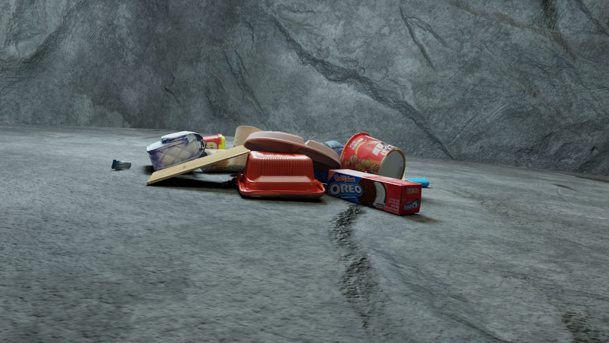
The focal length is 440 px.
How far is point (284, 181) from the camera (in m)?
1.00
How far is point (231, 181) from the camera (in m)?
0.96
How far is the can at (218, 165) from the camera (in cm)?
113.7
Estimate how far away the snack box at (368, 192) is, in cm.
84.7
